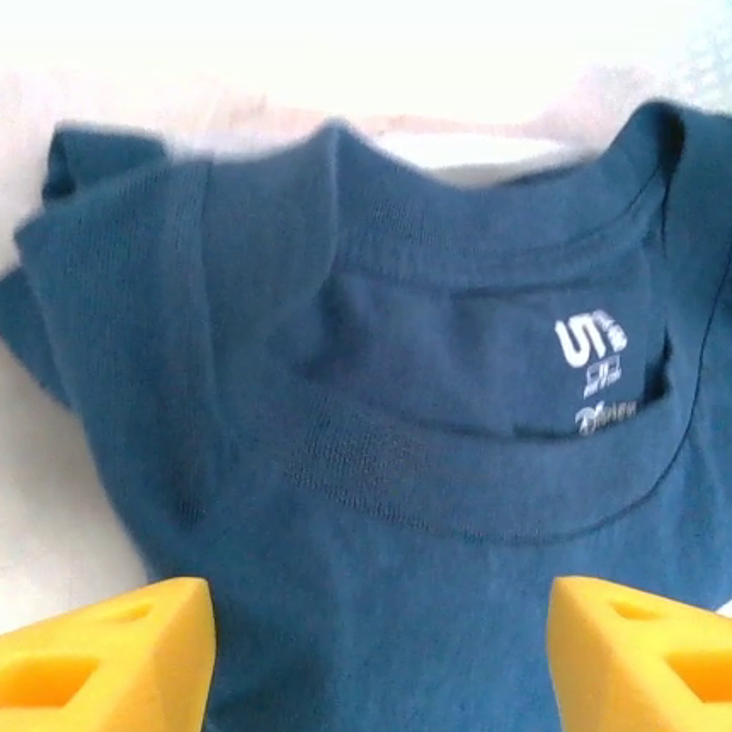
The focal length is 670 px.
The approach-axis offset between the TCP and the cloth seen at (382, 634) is 0.022m.
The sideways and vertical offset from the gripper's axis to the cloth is 0.001m right and 0.028m down.
